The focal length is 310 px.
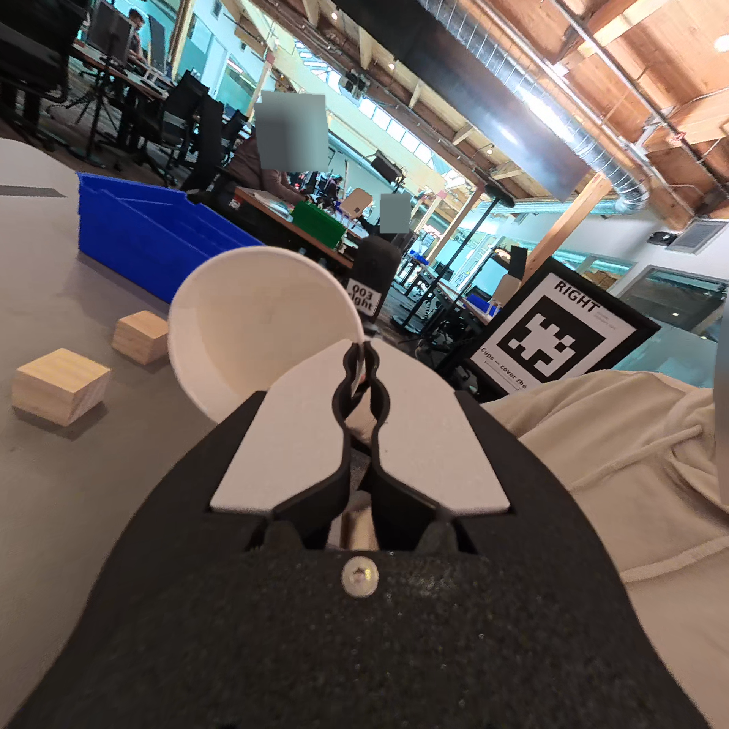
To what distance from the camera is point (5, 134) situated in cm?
210.6

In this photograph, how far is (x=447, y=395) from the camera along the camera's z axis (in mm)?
93

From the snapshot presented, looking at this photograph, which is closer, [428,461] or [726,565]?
[428,461]

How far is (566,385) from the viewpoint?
1.436ft

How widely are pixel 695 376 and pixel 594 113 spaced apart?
280.0 centimetres

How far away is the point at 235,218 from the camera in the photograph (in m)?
2.02

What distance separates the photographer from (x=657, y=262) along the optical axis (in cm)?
377.2

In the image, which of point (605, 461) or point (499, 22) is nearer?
point (605, 461)

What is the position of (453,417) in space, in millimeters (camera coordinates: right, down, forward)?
(25, 15, 86)

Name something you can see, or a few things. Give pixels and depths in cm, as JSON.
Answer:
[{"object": "white paper cup", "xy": [260, 327], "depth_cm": 15.7}, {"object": "blue bin", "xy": [150, 232], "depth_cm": 39.7}, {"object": "framed sign", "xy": [552, 335], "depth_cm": 67.9}]

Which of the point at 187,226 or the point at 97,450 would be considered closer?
the point at 97,450

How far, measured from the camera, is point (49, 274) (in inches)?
14.35

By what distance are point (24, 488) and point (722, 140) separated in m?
5.00

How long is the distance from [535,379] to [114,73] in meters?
3.79

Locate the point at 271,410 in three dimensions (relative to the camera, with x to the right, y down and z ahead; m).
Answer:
(-0.027, 0.013, 0.087)

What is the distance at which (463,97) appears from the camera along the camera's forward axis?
11.114 ft

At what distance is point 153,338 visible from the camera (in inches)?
12.70

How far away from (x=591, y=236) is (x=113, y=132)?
6.67 m
